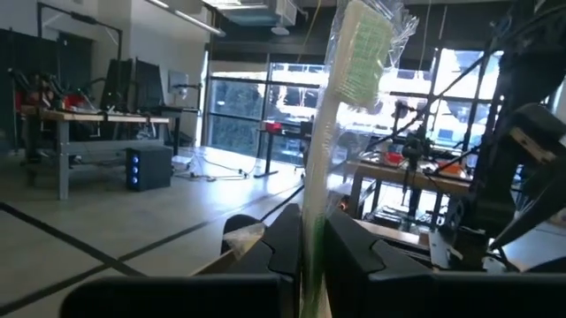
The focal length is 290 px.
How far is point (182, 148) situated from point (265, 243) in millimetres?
5395

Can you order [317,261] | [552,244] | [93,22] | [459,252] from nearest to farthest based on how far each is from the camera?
[317,261], [459,252], [552,244], [93,22]

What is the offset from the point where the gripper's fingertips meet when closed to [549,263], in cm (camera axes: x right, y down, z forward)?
(17.9, 5.4, 9.3)

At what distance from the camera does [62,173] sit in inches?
107.64

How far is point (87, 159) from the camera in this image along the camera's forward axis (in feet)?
10.806

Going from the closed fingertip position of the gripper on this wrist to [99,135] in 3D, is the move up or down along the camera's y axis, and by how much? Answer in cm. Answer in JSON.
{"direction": "up", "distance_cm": 31.3}

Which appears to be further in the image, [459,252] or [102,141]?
[102,141]

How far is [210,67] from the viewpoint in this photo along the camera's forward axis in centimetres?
538.3

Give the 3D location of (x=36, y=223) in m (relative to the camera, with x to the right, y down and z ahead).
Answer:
(-1.971, 0.487, 2.249)

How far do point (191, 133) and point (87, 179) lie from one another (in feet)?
6.603

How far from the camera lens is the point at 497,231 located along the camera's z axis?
0.499m

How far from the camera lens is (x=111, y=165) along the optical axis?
3.727 m

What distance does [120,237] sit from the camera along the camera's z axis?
87.49 inches

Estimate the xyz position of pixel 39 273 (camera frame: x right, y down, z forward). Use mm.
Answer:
(-1447, 658, 1670)

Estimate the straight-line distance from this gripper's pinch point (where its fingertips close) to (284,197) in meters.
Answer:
3.716

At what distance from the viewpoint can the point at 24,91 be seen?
315.6 cm

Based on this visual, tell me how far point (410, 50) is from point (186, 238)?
3.823 m

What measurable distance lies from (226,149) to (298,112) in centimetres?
157.1

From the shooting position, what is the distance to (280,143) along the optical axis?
5.072 m

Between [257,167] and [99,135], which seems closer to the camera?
[99,135]

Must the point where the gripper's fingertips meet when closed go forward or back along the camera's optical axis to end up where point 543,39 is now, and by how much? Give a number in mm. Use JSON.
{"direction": "forward", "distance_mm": 277}

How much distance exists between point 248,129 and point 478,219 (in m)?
4.919

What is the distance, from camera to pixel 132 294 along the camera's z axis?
0.035 m

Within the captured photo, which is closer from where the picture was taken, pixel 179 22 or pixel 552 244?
pixel 552 244

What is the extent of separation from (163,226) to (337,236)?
106.59 inches

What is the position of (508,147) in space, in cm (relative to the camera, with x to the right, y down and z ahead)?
(20.9, -1.4, 26.4)

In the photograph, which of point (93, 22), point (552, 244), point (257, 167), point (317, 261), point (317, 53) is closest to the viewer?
point (317, 261)
